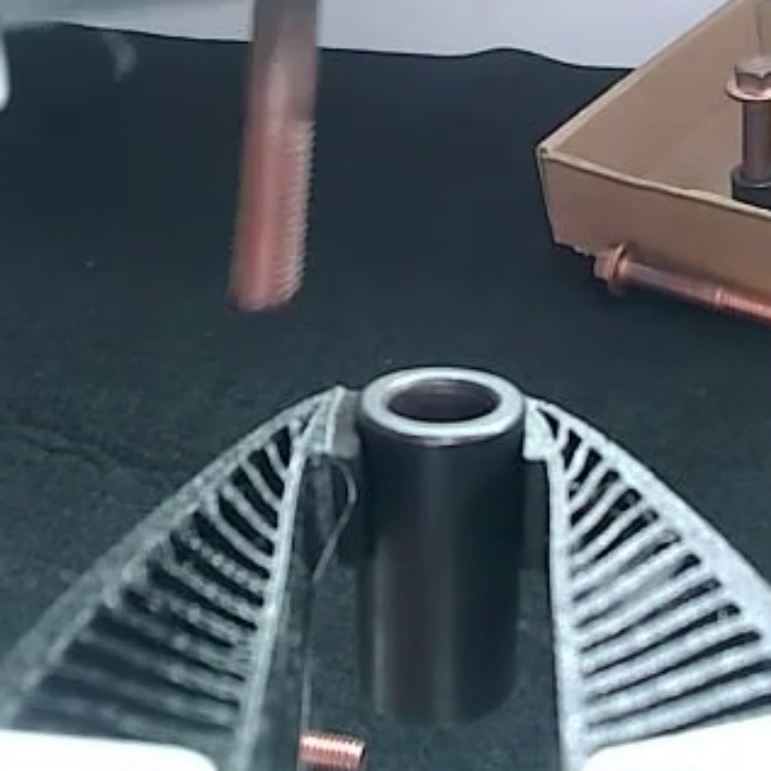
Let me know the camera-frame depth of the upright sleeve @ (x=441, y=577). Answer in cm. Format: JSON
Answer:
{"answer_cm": 12.6}
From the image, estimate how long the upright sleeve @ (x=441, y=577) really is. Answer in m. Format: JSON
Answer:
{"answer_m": 0.043}
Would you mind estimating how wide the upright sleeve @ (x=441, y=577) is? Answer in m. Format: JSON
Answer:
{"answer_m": 0.019}
